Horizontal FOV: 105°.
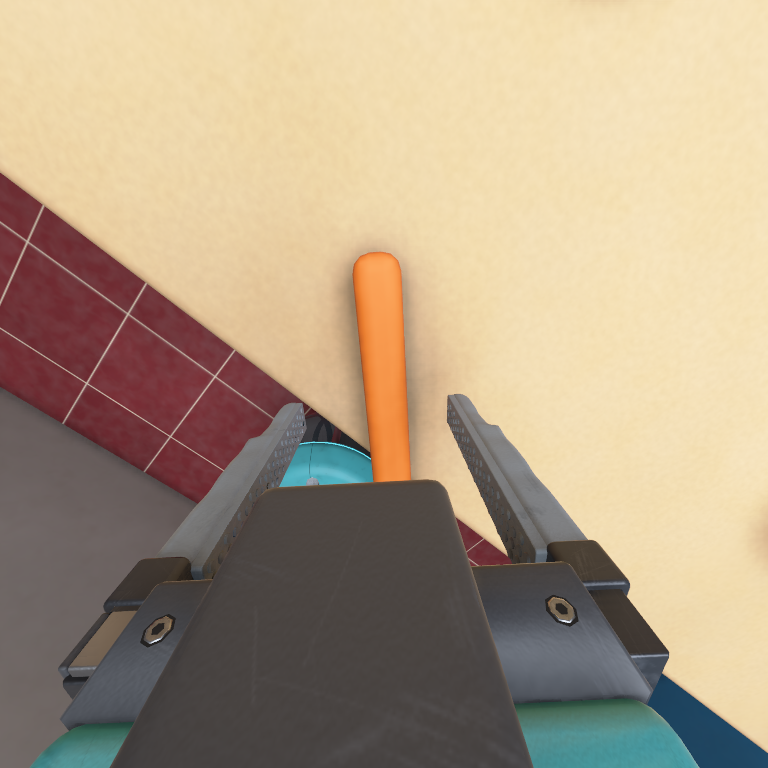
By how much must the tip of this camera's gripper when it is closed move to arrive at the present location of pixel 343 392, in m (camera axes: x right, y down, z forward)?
(-0.022, -0.010, 0.029)

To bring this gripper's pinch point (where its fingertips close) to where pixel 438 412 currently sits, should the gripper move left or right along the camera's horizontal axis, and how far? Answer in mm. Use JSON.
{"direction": "right", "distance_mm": 42}

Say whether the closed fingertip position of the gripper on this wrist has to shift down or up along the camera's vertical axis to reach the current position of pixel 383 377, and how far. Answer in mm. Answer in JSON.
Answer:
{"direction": "up", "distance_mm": 20}

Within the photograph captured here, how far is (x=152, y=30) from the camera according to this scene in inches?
5.29

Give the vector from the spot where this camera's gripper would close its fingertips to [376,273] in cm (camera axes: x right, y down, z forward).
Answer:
(0.1, -7.1, -2.1)

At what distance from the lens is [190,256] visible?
16.7 centimetres

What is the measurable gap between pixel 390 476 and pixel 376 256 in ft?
0.427

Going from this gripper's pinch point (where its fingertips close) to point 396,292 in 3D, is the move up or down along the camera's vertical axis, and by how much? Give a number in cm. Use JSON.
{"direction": "up", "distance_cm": 6.3}

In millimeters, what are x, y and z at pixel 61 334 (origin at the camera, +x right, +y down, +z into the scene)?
(-1003, -154, 916)

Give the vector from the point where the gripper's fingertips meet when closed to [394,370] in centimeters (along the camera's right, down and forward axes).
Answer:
(1.1, -2.3, -0.3)

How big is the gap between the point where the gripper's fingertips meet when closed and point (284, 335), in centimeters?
7.5

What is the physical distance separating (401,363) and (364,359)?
0.069 ft

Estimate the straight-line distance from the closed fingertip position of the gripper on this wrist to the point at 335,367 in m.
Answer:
0.044

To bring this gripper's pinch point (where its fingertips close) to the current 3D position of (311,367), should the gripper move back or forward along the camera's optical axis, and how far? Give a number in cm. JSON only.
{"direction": "forward", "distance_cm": 2.2}

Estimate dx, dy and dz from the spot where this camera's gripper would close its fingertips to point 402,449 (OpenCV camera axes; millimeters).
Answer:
(16, 25, 16)

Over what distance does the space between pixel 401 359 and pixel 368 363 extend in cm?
1.9

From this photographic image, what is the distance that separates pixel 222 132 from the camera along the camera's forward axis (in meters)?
0.148

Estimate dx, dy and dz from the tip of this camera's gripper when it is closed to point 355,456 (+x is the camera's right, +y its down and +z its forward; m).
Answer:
(-0.060, 0.148, 0.499)

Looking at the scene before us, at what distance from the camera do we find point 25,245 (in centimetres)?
83.0

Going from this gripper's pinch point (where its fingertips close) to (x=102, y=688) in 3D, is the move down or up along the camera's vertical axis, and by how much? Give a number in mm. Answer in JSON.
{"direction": "down", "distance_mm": 28}
